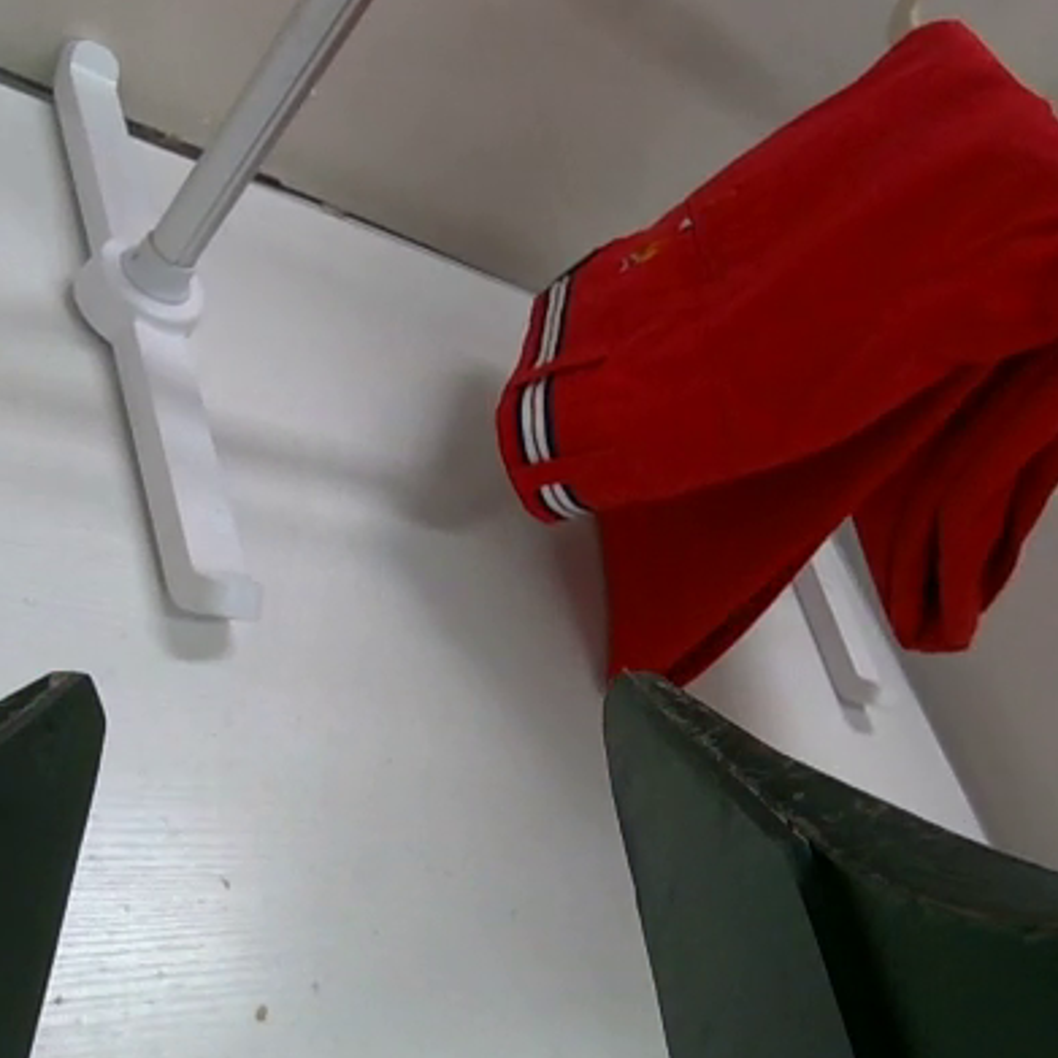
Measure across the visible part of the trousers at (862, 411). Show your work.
Actual size ≈ 23.5 cm
Edge pixels: (706, 184), (993, 600)
Size in pixels = √((993 - 706)² + (600 - 184)²) = 505 px
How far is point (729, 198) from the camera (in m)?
0.494
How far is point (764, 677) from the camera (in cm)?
66.9
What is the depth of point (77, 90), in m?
0.564
